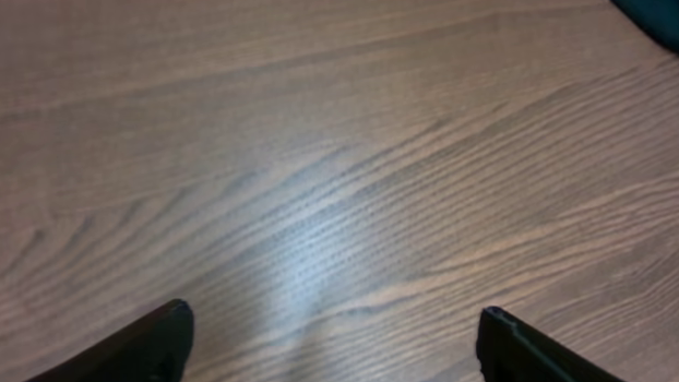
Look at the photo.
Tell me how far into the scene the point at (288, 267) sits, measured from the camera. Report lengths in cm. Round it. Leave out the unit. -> 26
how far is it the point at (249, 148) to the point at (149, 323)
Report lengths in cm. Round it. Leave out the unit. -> 22
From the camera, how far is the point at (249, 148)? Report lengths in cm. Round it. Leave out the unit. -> 28
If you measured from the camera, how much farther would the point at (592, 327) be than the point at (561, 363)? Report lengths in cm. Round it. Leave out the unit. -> 24
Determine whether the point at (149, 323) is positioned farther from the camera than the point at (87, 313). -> No
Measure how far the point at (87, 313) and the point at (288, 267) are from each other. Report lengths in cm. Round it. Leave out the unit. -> 13
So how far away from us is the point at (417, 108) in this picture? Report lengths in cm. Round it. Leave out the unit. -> 33
